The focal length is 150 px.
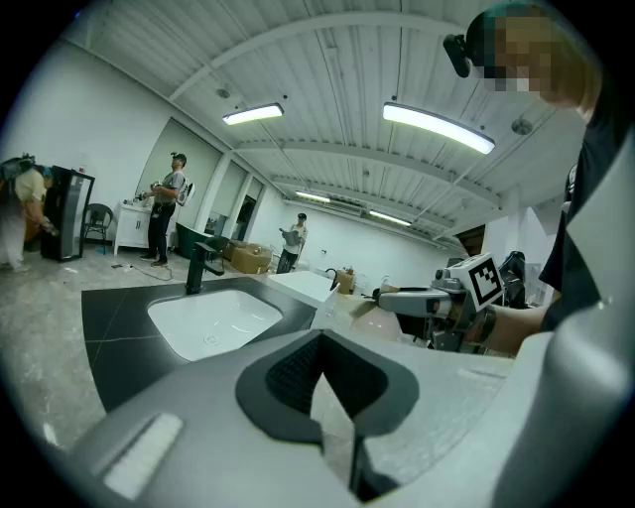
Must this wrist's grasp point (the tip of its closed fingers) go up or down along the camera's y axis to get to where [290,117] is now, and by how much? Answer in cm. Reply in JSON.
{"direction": "up", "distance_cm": 220.4}

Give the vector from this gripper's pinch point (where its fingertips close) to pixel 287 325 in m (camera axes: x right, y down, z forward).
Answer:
(-0.125, 0.212, 0.410)

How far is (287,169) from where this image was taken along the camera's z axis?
12.074ft

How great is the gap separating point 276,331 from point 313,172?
152.67 inches

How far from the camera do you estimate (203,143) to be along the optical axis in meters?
2.380

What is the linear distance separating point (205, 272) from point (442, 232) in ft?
18.972

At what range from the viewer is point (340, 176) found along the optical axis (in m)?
3.292

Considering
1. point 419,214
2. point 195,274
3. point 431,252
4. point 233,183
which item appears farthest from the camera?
point 431,252

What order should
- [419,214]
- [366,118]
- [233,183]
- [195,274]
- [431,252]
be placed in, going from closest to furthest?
1. [195,274]
2. [366,118]
3. [419,214]
4. [233,183]
5. [431,252]

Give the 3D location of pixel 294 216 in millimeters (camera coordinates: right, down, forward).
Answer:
(-870, -1342, 5167)

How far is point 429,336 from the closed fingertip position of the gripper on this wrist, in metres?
0.197

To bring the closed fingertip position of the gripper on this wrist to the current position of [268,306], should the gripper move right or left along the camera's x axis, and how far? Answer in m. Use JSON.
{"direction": "left", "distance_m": 0.233}

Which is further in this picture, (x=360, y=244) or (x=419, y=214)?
(x=360, y=244)

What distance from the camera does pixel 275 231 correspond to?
5.098 metres

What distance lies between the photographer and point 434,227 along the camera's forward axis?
152.45 inches

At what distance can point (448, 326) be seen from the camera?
6.49 inches

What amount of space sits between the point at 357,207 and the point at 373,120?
2.986m

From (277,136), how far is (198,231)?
2782 mm

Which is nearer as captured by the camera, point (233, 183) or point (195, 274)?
point (195, 274)

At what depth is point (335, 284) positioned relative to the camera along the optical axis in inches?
90.46

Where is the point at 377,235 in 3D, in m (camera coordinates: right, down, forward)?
(1.928, -0.627, 4.720)

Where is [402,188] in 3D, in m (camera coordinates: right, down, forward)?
(1.776, -1.422, 2.801)

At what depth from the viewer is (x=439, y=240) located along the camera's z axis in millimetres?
4159

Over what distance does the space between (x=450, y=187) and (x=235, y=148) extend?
4446 millimetres

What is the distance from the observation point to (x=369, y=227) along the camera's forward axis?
4.765 m

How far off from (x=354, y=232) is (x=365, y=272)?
4.445 ft

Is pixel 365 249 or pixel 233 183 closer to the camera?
pixel 233 183
